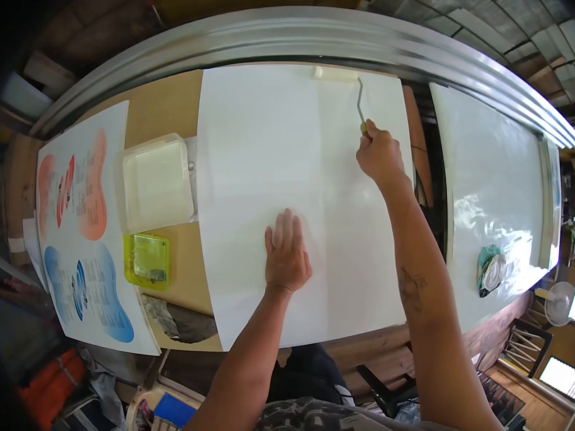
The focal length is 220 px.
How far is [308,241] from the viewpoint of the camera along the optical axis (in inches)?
19.10

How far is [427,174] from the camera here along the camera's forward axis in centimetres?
52.6

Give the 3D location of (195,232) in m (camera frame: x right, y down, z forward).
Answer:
(-0.202, 0.035, 0.453)

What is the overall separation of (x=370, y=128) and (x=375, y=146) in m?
0.055

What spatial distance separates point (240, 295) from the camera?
46.5cm

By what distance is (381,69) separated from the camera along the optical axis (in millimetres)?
460

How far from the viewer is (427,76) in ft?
1.537

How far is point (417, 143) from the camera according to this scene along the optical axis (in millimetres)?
507

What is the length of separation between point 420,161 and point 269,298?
1.713 ft

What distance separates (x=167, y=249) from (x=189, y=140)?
0.814ft

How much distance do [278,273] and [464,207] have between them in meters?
0.531

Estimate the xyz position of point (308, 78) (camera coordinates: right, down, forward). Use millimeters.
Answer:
(40, -317, 436)

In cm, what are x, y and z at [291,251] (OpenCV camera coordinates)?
(0.8, 7.2, 44.4)

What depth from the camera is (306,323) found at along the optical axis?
0.499 m

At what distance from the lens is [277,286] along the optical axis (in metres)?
0.433

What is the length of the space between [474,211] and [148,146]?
86.3 cm

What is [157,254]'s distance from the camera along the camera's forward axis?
454 mm

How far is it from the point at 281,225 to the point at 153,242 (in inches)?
12.20
